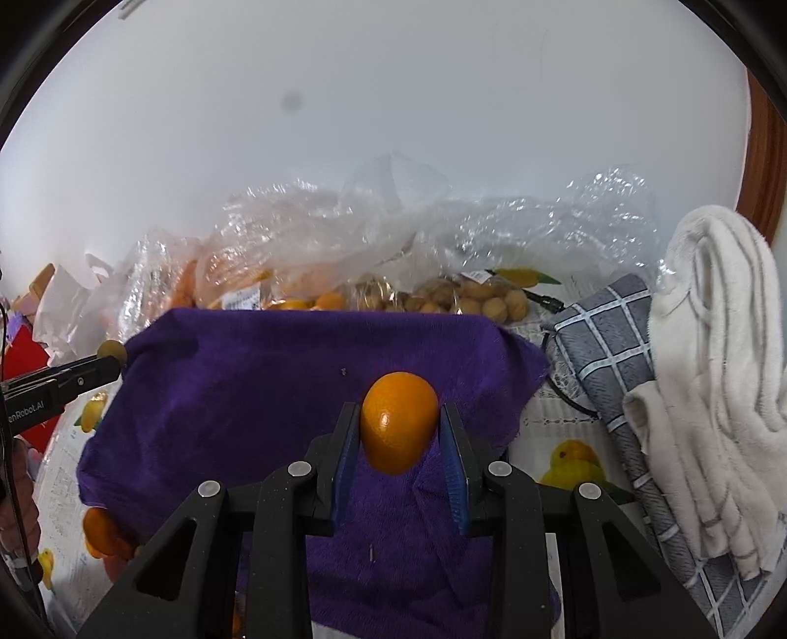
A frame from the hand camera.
0.06 metres: is the orange @ <400, 409> wider than that? Answer: No
How long is it, the orange @ <400, 409>, in metres? Answer: Roughly 0.041 metres
Report the depth value at the orange @ <400, 409>. (Unit: metres) Answer: Roughly 0.108 metres
